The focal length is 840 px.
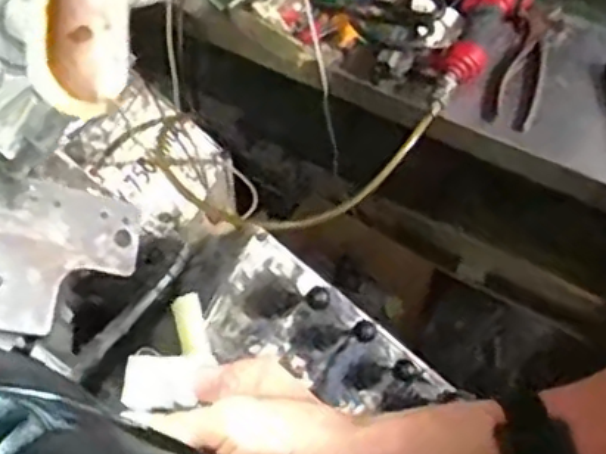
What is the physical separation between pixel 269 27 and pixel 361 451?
27.77 inches

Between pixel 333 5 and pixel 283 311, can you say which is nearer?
pixel 283 311

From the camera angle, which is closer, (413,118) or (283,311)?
(283,311)

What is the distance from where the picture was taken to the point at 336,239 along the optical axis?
5.592 ft

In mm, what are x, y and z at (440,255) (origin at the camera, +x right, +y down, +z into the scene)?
(270, 56, 1657)

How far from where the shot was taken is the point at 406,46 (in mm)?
986

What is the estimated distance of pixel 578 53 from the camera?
1.006 meters

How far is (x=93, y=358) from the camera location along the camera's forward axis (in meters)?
0.708

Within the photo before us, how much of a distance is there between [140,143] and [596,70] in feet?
1.908

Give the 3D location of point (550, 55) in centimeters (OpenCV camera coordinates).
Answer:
(30.0, -20.8, 100.6)

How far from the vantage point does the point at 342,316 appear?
0.907m

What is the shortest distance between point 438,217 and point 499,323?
26.0 cm

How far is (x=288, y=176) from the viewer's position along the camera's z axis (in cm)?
183.0

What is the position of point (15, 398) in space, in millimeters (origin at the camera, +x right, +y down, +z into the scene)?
(-136, 81, 400)

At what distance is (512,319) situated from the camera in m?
1.660

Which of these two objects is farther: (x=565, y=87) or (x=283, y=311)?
(x=565, y=87)

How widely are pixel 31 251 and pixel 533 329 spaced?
4.362ft

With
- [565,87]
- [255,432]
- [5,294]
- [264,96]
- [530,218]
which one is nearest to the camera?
[255,432]

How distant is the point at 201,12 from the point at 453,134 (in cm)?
38.3

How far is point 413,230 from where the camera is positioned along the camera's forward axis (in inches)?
64.61

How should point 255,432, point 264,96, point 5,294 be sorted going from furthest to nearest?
point 264,96 → point 5,294 → point 255,432

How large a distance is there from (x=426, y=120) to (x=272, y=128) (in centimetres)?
81.5

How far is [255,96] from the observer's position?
1743mm
